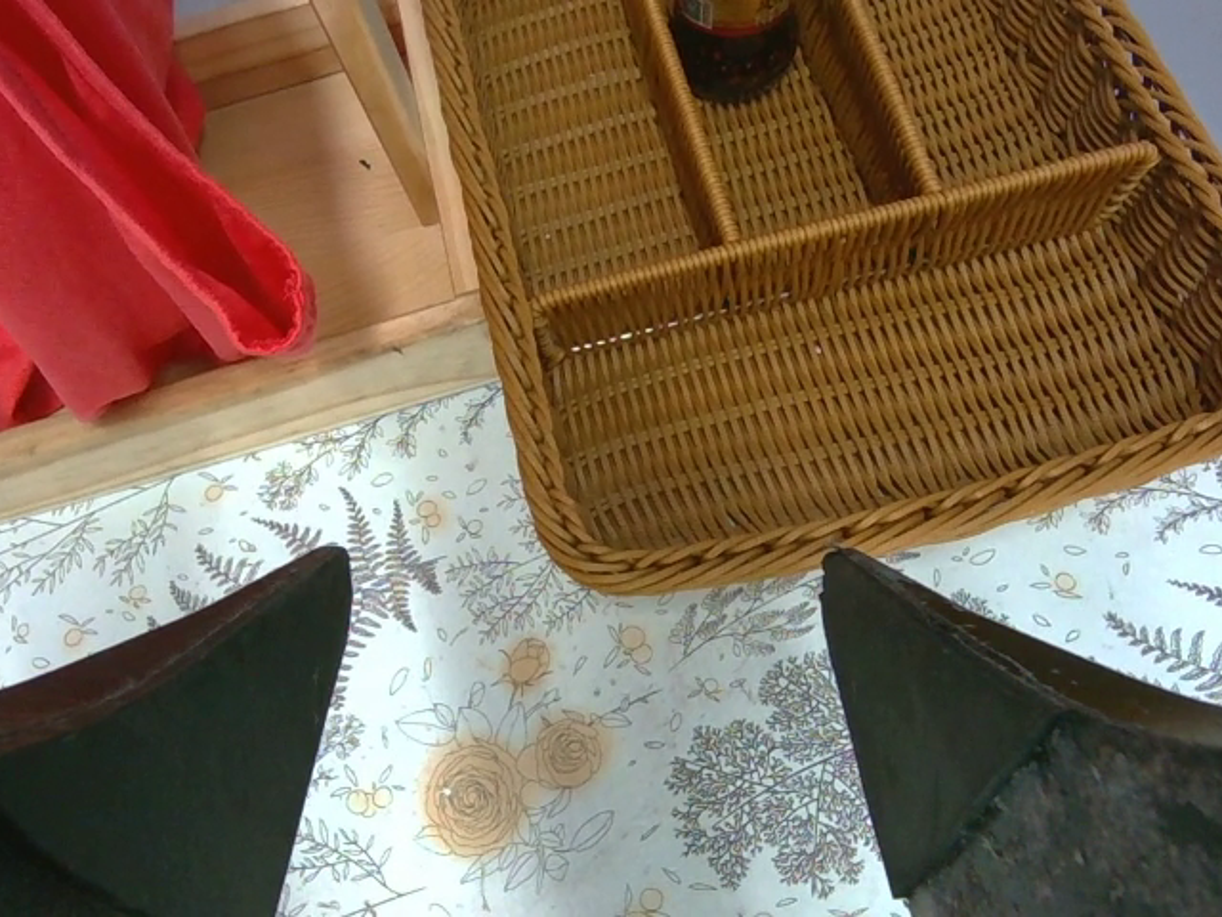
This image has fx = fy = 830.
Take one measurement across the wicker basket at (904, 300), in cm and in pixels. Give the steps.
Real span: about 29.3 cm
Edge pixels: (487, 311), (1220, 162)
Span in the image = sqrt((1220 - 487)^2 + (311 - 162)^2) = 748 px
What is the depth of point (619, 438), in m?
0.366
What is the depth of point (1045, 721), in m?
0.077
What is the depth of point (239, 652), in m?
0.103
